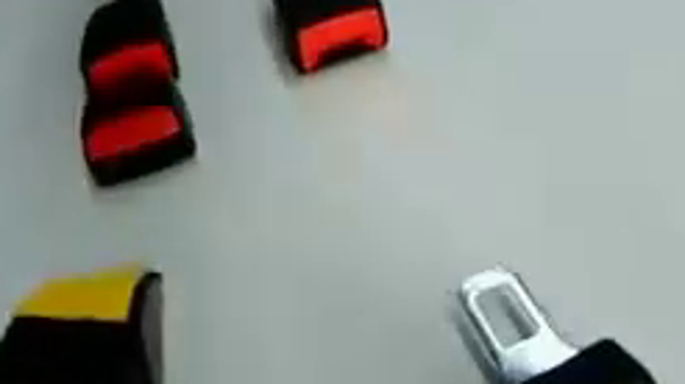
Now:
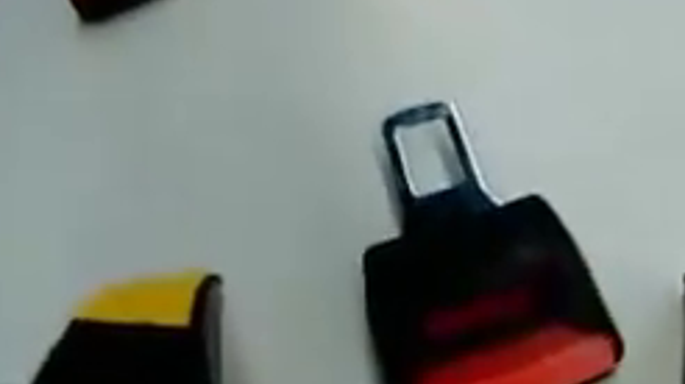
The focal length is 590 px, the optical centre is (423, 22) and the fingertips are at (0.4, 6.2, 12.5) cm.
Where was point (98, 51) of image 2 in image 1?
[124, 221]
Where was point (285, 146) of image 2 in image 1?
[357, 315]
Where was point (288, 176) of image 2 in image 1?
[368, 343]
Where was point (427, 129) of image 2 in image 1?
[494, 293]
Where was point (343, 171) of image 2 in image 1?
[420, 334]
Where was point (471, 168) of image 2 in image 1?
[542, 322]
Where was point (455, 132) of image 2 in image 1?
[518, 293]
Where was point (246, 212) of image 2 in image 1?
[333, 376]
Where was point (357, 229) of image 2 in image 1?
[445, 382]
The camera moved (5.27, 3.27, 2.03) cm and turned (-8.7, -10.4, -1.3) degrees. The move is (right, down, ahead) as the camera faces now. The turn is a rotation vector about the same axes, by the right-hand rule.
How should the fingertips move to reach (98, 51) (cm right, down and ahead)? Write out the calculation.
In image 1: (124, 221)
Lens distortion: significant, but it mostly cancels in the depth
With the camera's turn undone = (124, 221) rotated by (8.7, 10.4, 1.3) degrees = (254, 110)
Shift in x = 254 − 98 = 156 px
Pixels from centre = 254 − 423 = -169 px
Depth = (focal length × move right − pixels from centre × move ahead) / shift = (590 × 5.27 − (-169) × 2.03) / 156 = (3109.3 − (-343.07)) / 156 = 3452.37 / 156 = 22.1 cm
Right of the camera ≈ -13.6 cm
Down from the camera ≈ 1.2 cm
From the fingertips = (right, down, depth) − fingertips = (-13.6, 1.2, 22.1) − (0.4, 6.2, 12.5) = (-14.0, -5.0, 9.6) cm
Is that point where the fingertips would close? no
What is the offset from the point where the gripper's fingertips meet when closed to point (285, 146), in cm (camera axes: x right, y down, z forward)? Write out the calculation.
In image 1: (357, 315)
Lens distortion: significant, but it mostly cancels in the depth
With the camera's turn undone = (357, 315) rotated by (8.7, 10.4, 1.3) degrees = (460, 209)
Shift in x = 460 − 285 = 175 px
Pixels from centre = 460 − 423 = 37 px
Depth = (focal length × move right − pixels from centre × move ahead) / shift = (590 × 5.27 − 37 × 2.03) / 175 = (3109.3 − 75.11) / 175 = 3034.19 / 175 = 17.3 cm
Right of the camera ≈ -4.2 cm
Down from the camera ≈ 3.7 cm
From the fingertips = (right, down, depth) − fingertips = (-4.2, 3.7, 17.3) − (0.4, 6.2, 12.5) = (-4.6, -2.5, 4.8) cm
Is that point where the fingertips would close? no
